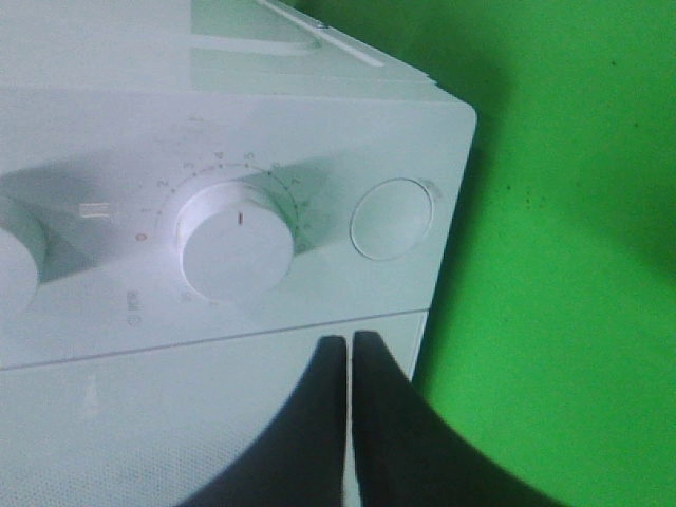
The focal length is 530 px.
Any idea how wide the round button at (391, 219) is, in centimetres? 3 cm
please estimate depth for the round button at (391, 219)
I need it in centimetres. 19 cm
